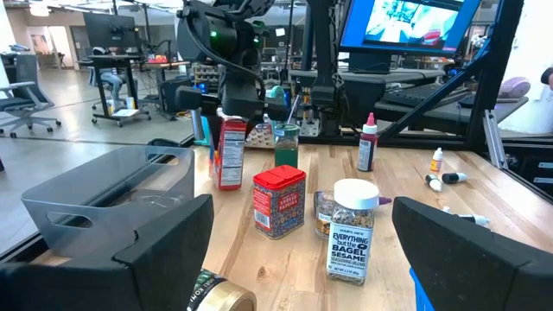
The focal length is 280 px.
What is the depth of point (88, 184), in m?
0.441
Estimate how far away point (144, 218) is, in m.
0.343
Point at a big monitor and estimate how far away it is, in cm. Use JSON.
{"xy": [398, 27], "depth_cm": 105.9}
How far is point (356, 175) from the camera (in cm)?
60.8
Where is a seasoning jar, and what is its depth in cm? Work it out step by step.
Location: (356, 193)
Edges: (330, 229), (372, 233)
Span in the image = sqrt((372 - 330)^2 + (233 - 229)^2) = 42 px
True span ≈ 4.4 cm
Distance from the camera = focal length * true span / span in the image = 280 * 4.4 / 42 = 29.3 cm
